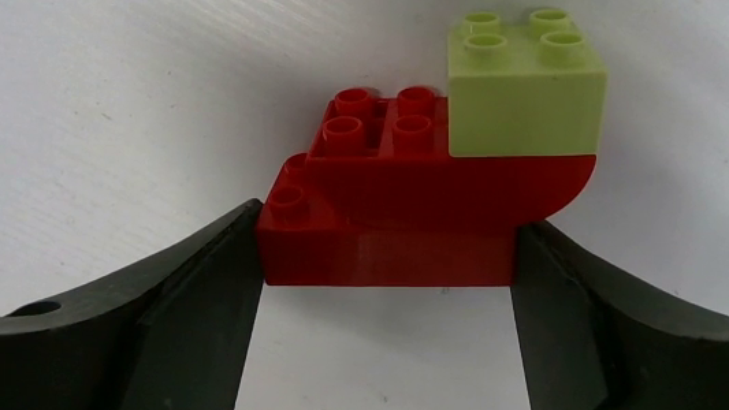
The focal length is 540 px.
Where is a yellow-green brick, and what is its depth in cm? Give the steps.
Position in the image: (527, 82)
Edges: (449, 83), (605, 83)
Size in the image = 605 − 449 = 156 px
Physical size ≈ 3.1 cm
Depth = focal length × physical size ÷ size in the image = 540 × 3.1 ÷ 156 = 10.7 cm
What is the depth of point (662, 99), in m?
0.141
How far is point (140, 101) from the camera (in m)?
0.152
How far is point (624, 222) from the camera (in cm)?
16.3
